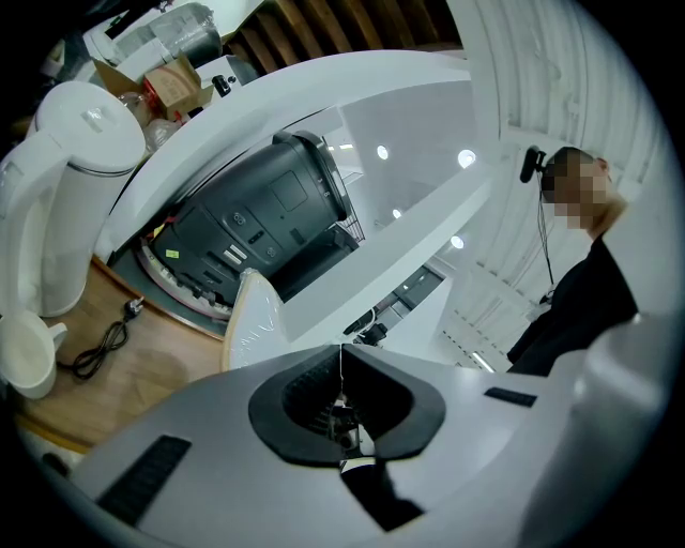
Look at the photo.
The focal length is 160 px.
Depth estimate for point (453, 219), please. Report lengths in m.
about 0.815 m
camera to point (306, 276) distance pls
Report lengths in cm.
about 112.2 cm
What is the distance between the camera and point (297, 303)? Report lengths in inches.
about 32.6 in
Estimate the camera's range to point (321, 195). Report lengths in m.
about 0.757 m
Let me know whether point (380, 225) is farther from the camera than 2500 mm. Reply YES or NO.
YES
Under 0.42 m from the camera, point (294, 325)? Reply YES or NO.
NO
